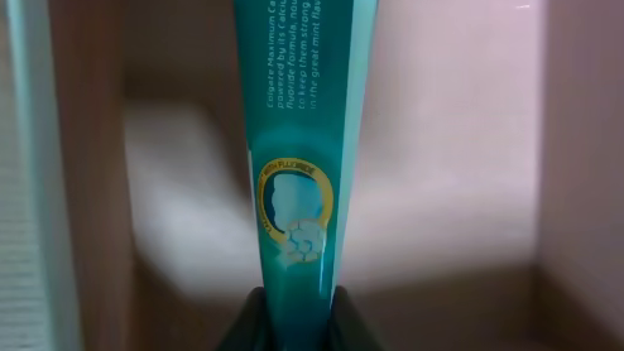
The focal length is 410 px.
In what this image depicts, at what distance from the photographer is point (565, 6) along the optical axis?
0.176 metres

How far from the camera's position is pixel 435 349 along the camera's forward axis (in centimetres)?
19.6

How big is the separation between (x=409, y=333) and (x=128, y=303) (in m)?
0.122

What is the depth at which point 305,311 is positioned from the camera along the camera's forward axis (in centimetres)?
7.3

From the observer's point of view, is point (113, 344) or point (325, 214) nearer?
point (325, 214)

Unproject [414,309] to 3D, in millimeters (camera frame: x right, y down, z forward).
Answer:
(46, 61, 190)

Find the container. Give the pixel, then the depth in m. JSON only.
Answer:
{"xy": [36, 125], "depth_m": 0.134}

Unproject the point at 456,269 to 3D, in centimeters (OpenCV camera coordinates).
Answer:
(6.6, 4.3, 19.4)

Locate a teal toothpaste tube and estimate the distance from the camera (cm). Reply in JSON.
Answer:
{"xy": [306, 125], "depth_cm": 6.0}

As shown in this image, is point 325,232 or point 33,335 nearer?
point 325,232

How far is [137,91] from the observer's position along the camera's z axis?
13.8 centimetres

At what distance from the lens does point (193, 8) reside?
0.140 metres

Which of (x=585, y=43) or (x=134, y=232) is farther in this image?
(x=585, y=43)

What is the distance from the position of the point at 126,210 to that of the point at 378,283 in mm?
108

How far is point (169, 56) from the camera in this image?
14.0 centimetres

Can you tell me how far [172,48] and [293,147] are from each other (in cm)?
10.0

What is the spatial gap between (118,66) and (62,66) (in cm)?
1.8

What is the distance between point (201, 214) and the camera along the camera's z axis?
5.97 inches

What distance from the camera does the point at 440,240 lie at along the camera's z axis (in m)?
0.189
